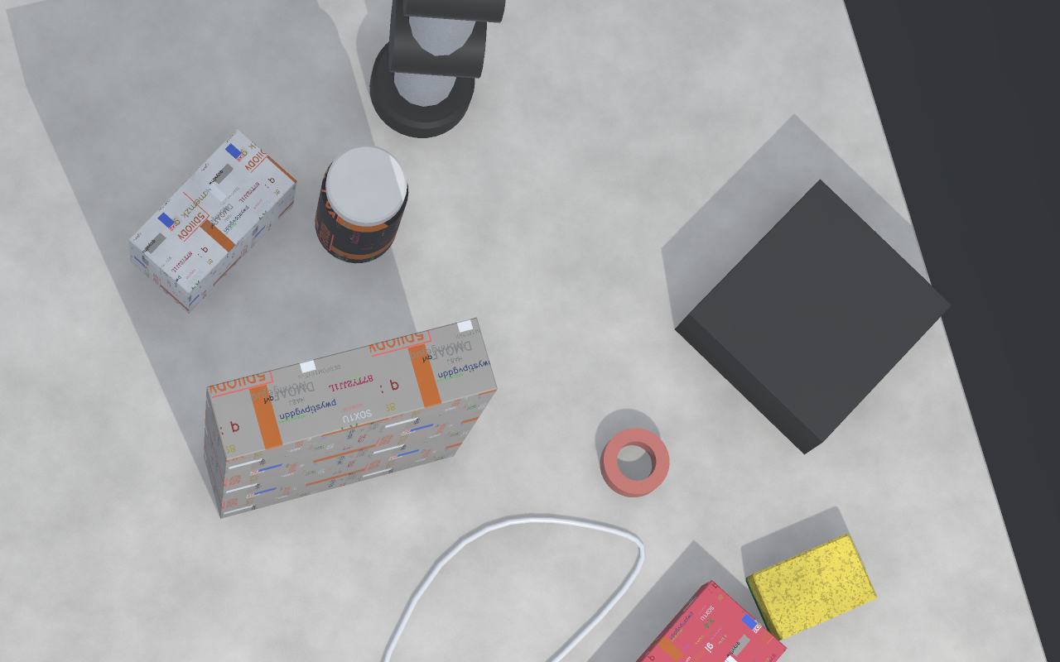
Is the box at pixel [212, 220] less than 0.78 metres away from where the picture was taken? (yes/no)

No.

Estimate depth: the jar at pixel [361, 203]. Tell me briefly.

The jar at pixel [361, 203] lies at roughly 1.88 metres from the camera.

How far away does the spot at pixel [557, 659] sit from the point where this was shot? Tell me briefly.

Measured from the camera, the spot at pixel [557, 659] is 1.95 metres away.

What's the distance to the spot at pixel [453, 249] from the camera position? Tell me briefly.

In camera coordinates, the spot at pixel [453, 249] has a depth of 2.01 metres.

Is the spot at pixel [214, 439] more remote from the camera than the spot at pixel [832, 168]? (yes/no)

No.

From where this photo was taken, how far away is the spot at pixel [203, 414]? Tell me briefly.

From the viewpoint of this photo, the spot at pixel [203, 414] is 1.96 metres away.

